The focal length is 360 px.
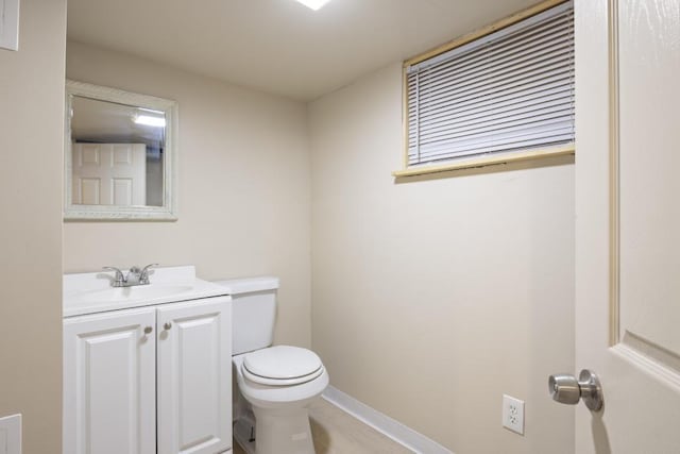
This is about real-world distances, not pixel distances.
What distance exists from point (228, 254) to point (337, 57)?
4.30 ft

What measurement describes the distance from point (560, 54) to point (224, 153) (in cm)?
179

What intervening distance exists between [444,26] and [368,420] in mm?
2142

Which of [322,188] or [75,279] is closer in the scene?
[75,279]

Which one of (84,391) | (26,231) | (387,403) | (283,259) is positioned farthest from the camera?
(283,259)

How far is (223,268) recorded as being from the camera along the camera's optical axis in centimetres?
222

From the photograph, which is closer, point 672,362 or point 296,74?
point 672,362

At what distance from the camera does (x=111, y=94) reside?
1.84 metres

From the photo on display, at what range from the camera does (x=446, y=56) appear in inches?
69.9

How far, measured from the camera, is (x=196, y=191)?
2121 mm

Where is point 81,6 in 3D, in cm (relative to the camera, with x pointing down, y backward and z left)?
(-90, -148, 106)

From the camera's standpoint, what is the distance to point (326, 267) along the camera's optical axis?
2.48 m

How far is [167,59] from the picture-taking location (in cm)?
195

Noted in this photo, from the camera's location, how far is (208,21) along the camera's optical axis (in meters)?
1.59

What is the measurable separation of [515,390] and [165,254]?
1866mm

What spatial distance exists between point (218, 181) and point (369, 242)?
993mm

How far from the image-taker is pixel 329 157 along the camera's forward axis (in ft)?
7.99

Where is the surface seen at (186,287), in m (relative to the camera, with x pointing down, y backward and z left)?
(0.31, -1.85, 0.79)

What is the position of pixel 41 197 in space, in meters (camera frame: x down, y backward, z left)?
(-0.09, -1.07, 0.89)

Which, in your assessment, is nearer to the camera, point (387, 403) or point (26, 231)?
point (26, 231)

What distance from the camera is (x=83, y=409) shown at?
53.8 inches

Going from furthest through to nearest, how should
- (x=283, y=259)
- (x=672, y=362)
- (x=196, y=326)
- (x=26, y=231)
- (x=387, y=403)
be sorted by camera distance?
(x=283, y=259)
(x=387, y=403)
(x=196, y=326)
(x=26, y=231)
(x=672, y=362)

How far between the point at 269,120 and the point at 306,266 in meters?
1.04
